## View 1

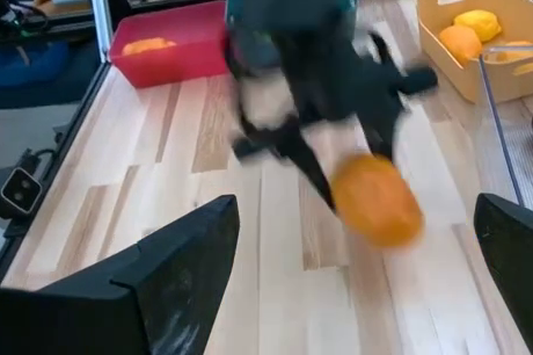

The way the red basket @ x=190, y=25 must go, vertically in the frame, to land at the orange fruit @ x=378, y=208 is down.
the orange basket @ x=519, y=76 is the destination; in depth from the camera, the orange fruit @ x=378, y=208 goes farther
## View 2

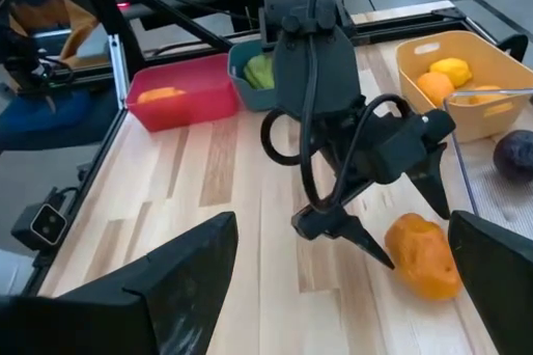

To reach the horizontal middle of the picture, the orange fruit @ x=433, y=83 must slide left.
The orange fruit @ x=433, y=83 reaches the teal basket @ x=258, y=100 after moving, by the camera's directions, 11.2 in to the left, 0.5 in down and 2.7 in forward.
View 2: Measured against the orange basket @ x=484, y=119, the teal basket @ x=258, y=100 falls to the left in the image.
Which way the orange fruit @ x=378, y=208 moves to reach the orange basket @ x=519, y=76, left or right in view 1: right.
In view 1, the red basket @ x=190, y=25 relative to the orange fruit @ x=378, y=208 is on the left.
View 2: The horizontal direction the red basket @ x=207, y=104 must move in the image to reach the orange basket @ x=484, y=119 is right.
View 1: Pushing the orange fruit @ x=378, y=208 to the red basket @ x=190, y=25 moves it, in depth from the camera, farther
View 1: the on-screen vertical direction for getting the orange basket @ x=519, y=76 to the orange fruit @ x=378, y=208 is down
